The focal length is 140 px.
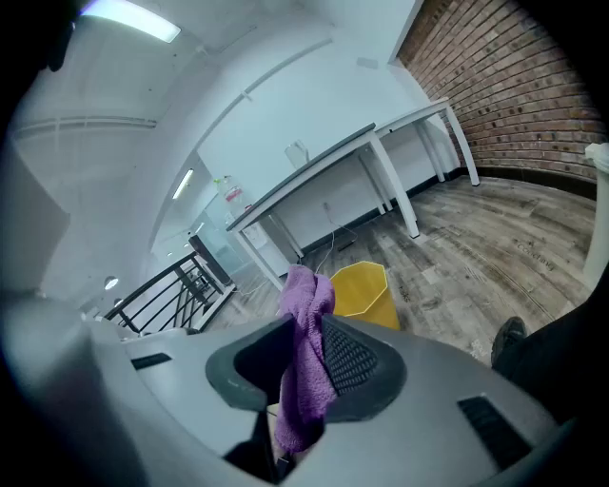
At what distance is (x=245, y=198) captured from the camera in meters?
1.502

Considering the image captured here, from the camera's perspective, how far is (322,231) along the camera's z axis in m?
1.707

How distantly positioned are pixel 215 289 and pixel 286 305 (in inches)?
103.50

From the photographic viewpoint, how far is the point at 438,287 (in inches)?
18.67

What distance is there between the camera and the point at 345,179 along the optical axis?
1.429m

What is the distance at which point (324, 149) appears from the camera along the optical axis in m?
1.321

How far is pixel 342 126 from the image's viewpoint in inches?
47.06

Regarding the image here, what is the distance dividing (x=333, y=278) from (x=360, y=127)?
1.527 metres

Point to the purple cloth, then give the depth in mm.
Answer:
(306, 291), 124 mm

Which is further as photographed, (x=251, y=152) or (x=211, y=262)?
(x=211, y=262)

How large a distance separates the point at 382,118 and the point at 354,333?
5.999 ft

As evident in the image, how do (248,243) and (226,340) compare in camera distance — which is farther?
(248,243)

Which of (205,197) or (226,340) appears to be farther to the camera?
(205,197)

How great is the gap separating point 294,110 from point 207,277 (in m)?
2.635

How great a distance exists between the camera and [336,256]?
1.313 meters

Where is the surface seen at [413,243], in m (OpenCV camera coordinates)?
(0.689, -0.008, 0.815)

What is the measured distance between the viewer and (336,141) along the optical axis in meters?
1.269

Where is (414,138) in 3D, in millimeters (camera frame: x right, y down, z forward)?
(1132, -1127, 1106)
